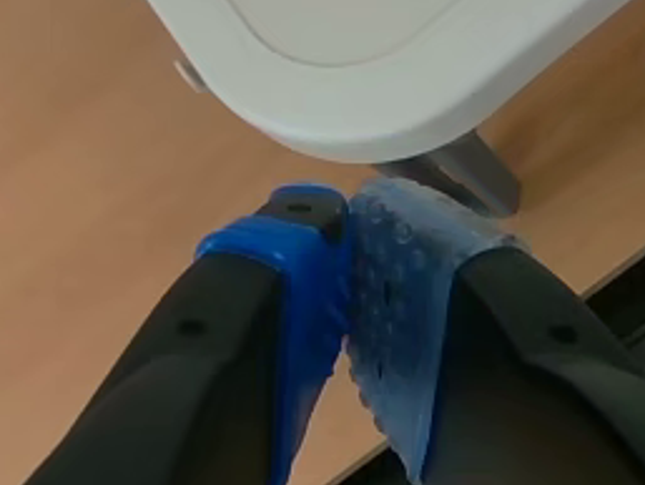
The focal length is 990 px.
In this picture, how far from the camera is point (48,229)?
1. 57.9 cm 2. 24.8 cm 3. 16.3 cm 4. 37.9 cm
1
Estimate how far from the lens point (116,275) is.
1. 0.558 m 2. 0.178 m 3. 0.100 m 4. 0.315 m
1
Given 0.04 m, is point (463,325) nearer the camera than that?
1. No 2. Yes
1
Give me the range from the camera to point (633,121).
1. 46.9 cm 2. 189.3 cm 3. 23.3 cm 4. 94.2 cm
1
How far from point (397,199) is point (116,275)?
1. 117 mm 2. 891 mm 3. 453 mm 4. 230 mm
3
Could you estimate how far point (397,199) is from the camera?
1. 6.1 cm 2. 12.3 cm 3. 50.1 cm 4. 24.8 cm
2
